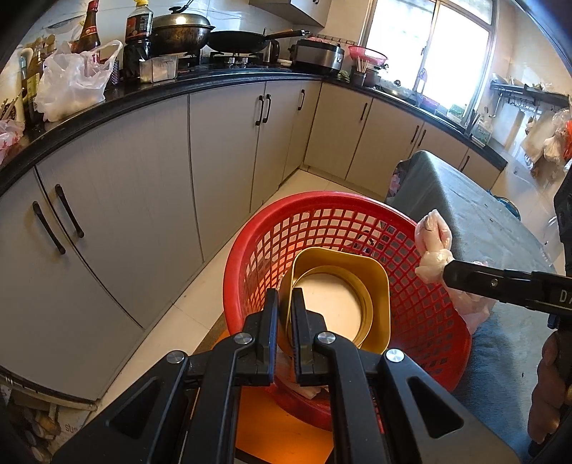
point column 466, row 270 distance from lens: 10 cm
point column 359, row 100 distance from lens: 117 cm
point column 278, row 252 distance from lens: 21 cm
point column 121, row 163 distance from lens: 34 cm
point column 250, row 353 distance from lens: 8 cm
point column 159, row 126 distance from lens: 39 cm
